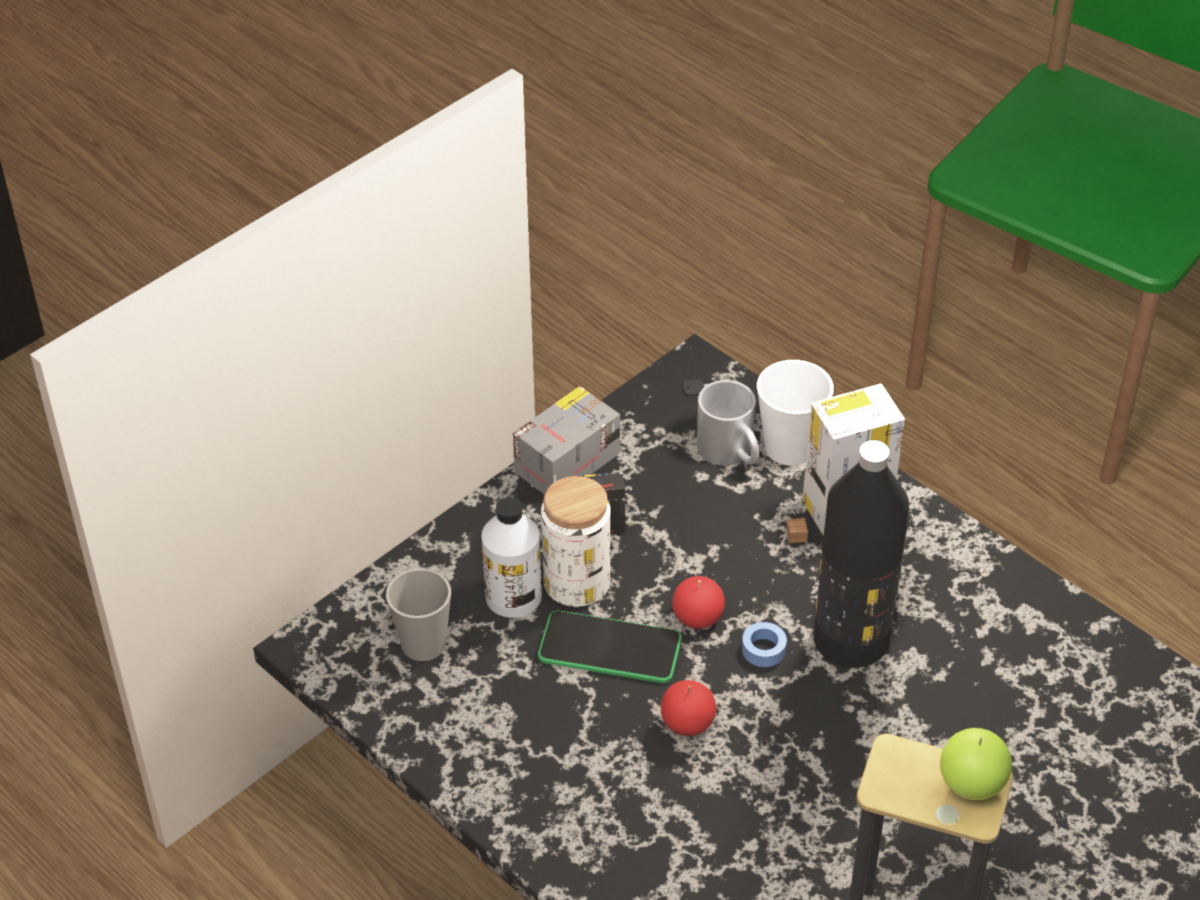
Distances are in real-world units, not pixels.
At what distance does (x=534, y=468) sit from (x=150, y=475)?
1.609 ft

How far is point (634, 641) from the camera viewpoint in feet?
8.344

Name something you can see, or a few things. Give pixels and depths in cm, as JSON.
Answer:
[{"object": "cube", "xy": [797, 530], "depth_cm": 264.2}]

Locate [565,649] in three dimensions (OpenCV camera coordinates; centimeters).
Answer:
(-3.9, 22.8, 253.6)

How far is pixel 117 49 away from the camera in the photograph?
15.083 feet

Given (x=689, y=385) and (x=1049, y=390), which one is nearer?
(x=689, y=385)

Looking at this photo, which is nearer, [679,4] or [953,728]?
[953,728]

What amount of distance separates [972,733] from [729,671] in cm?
49.8

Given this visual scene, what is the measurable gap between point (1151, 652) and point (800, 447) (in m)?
0.485

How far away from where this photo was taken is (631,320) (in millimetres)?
4023

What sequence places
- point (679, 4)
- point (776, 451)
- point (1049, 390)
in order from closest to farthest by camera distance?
1. point (776, 451)
2. point (1049, 390)
3. point (679, 4)

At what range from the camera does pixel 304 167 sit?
4.329 meters

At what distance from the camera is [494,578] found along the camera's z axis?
8.326 ft

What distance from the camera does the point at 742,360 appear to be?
394.9 centimetres

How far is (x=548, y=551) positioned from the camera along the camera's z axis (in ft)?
8.322

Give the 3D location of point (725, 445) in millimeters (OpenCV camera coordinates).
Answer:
(154, -6, 2719)

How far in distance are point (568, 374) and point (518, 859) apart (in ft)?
5.496

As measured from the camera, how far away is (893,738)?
2136 mm
